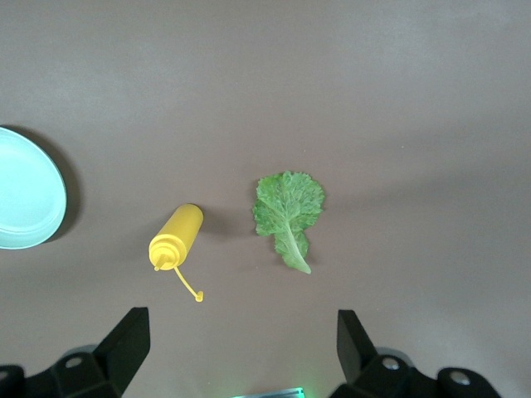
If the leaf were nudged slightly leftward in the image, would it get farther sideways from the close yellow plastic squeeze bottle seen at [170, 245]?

no

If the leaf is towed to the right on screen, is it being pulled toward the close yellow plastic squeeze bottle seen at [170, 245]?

no

